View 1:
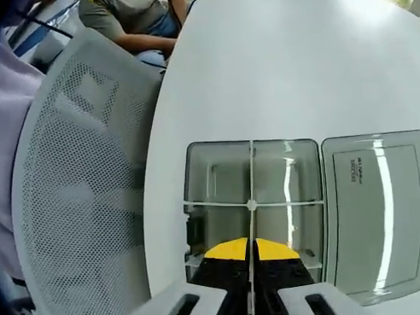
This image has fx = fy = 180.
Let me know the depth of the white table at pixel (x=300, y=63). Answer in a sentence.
That's 21.2 centimeters.
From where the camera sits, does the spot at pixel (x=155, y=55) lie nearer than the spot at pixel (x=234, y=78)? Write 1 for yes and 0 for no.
0
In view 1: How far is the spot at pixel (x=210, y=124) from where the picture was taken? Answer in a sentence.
It's roughly 21.8 centimeters from the lens.
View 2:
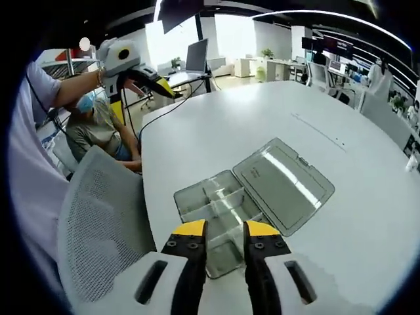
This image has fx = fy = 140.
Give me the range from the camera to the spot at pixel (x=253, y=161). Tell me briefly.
Estimated at 27.1 centimeters.
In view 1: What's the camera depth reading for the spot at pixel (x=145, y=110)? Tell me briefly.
Approximately 26.1 centimeters.
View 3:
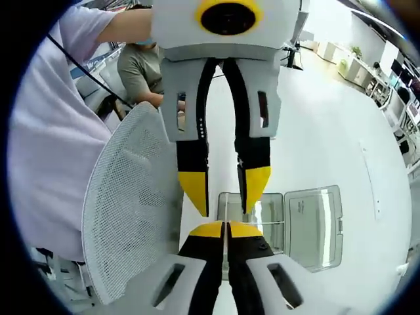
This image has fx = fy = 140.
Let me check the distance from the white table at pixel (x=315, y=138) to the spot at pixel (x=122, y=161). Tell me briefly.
~48.0 centimeters
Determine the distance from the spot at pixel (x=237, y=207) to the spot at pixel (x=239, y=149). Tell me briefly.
Roughly 18.3 centimeters.
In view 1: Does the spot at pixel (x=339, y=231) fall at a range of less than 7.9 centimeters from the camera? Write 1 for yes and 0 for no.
0
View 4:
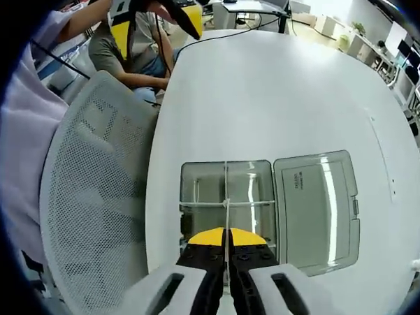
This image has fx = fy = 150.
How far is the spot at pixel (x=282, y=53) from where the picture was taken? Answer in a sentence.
The camera is 35.7 centimeters from the spot at pixel (x=282, y=53).
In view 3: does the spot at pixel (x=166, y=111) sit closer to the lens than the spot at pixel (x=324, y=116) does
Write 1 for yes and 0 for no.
1
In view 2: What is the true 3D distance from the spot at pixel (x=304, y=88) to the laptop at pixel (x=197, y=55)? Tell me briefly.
roughly 81.3 centimeters
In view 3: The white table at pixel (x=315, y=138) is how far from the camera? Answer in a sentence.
It's roughly 33.6 centimeters from the lens.
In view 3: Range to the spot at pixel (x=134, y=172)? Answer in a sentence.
Its depth is about 22.9 centimeters.
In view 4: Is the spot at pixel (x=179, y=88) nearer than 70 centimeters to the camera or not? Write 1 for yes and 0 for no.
1
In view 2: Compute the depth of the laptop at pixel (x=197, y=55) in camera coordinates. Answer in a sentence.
It's 72.5 centimeters away.
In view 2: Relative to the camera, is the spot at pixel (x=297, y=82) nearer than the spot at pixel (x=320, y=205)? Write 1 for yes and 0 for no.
0
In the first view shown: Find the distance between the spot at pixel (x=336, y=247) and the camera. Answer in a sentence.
The camera is 10.9 centimeters from the spot at pixel (x=336, y=247).
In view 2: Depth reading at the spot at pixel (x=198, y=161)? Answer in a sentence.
It's roughly 35.7 centimeters from the lens.
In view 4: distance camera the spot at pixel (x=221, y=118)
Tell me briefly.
Approximately 27.0 centimeters.
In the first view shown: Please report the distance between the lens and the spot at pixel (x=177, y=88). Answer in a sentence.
Its depth is about 25.1 centimeters.
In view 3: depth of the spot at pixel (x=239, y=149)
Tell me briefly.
About 10.1 centimeters from the camera.
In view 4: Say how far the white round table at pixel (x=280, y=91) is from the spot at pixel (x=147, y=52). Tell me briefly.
Close to 82.4 centimeters.
